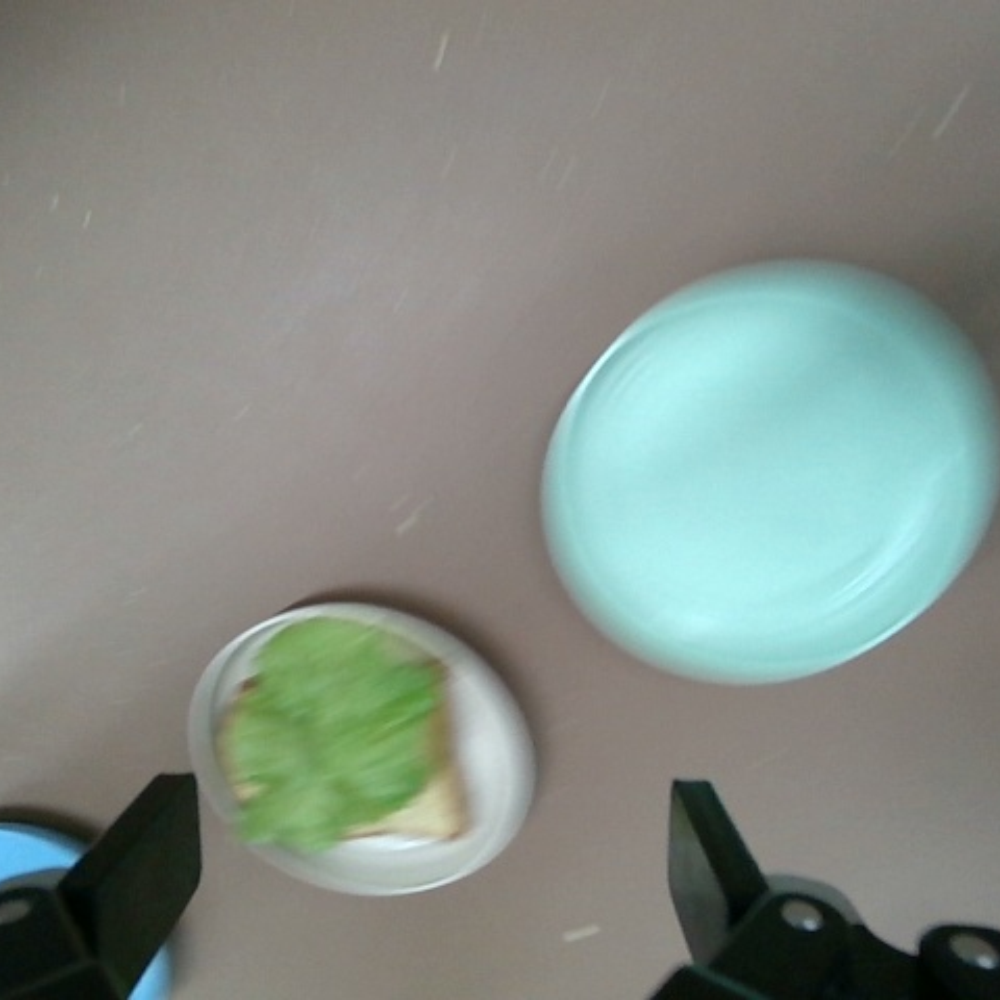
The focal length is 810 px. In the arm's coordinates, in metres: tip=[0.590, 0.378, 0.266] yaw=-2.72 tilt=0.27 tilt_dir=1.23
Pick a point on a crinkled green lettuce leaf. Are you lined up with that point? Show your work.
Crinkled green lettuce leaf: at (328, 734)
Spot straight below the gripper: (564, 473)
Offset right in the image ≈ -0.136 m
Offset up in the image ≈ -0.167 m
Image right, in the arm's axes = (cos(yaw), sin(yaw)) = (cos(-2.72), sin(-2.72)) = (-0.912, -0.409)
Image up, in the arm's axes = (-sin(yaw), cos(yaw)) = (0.409, -0.912)
Move = offset right × image right + offset up × image up = -0.136 × (-0.912, -0.409) + (-0.167) × (0.409, -0.912) = (0.056, 0.208) m
Goal = tip + move = (0.590, 0.378) + (0.056, 0.208) = (0.646, 0.586) m
Length of the move = √(0.056² + 0.208²) = 0.215 m
Lined up (within 0.02 m)? 0.215 ≥ 0.02, so no
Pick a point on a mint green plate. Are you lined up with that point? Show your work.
Mint green plate: at (771, 473)
Spot straight below the gripper: (564, 473)
Offset right in the image ≈ 0.101 m
Offset up in the image ≈ -0.002 m
Image right, in the arm's axes = (cos(yaw), sin(yaw)) = (cos(-2.72), sin(-2.72)) = (-0.912, -0.409)
Image up, in the arm's axes = (-sin(yaw), cos(yaw)) = (0.409, -0.912)
Move = offset right × image right + offset up × image up = 0.101 × (-0.912, -0.409) + (-0.002) × (0.409, -0.912) = (-0.093, -0.039) m
Goal = tip + move = (0.590, 0.378) + (-0.093, -0.039) = (0.497, 0.339) m
Length of the move = √((-0.093)² + (-0.039)²) = 0.101 m
Lined up (within 0.02 m)? 0.101 ≥ 0.02, so no
